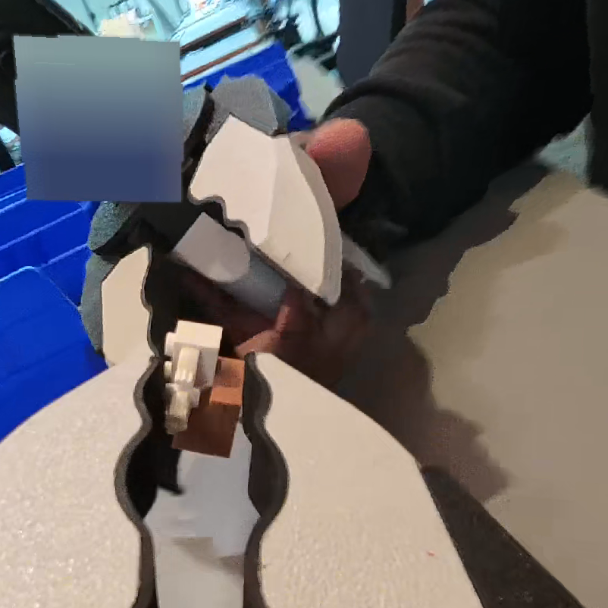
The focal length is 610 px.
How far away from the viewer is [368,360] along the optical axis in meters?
0.32

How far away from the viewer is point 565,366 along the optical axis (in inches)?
10.56

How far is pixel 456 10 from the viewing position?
0.42 metres

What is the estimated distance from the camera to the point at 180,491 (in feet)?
0.88

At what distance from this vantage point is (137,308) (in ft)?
0.62
